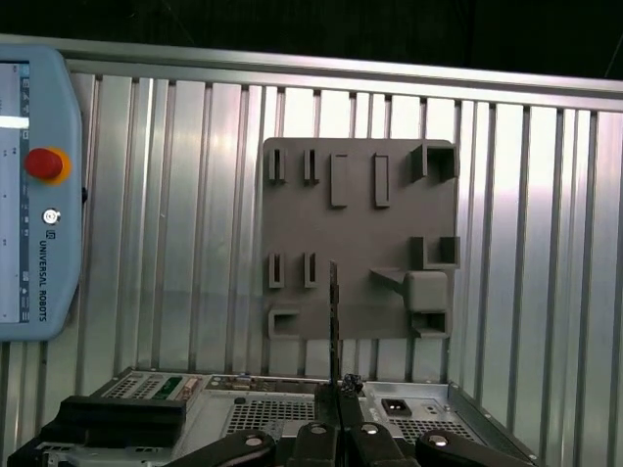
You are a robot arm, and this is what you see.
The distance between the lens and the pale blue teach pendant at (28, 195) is 0.379 metres.
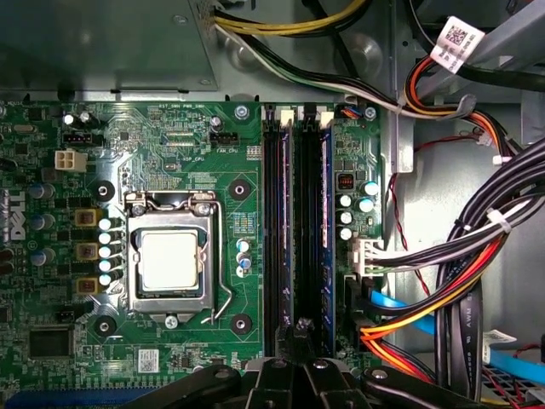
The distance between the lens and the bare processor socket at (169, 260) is 0.181 metres.
